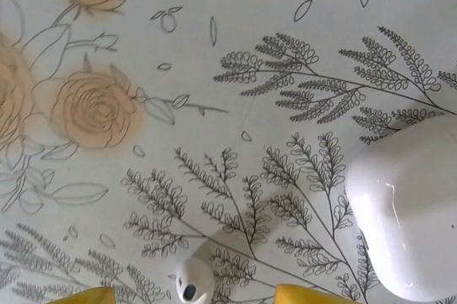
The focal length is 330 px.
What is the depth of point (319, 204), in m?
0.119
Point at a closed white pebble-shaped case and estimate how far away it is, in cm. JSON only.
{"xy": [412, 211], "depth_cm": 9.7}
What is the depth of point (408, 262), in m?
0.104
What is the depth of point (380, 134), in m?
0.112
